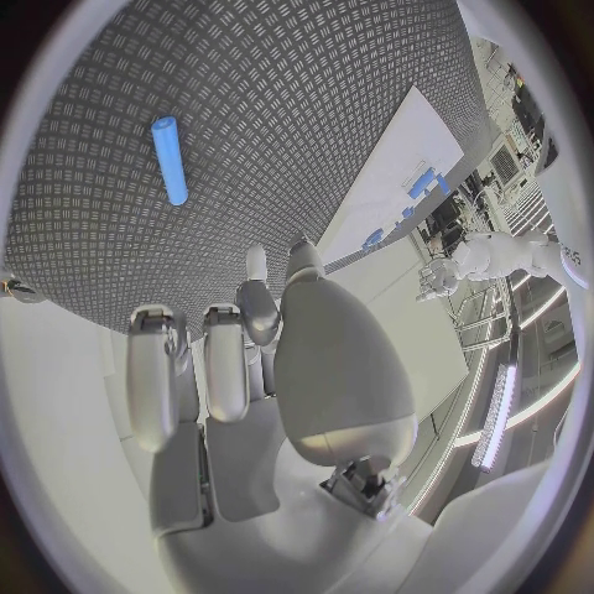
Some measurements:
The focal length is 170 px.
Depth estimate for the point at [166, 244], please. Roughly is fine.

around 14 cm

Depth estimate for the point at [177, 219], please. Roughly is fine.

around 12 cm

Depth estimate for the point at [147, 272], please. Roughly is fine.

around 15 cm

